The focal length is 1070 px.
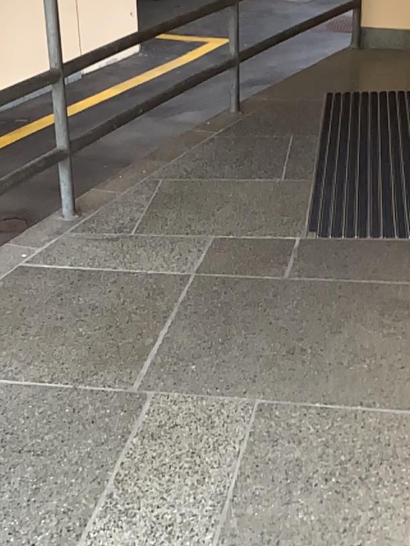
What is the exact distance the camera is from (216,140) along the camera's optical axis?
4.18m

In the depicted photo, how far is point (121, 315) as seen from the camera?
2.78 m

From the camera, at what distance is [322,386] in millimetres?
2399

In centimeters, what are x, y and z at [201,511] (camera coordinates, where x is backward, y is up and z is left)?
(-199, -45, 1)

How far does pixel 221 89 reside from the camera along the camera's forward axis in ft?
15.1

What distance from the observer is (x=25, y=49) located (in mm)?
3137

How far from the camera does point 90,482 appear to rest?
2086mm

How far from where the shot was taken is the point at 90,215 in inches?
137

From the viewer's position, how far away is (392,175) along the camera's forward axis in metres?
3.75

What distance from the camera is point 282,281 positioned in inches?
117
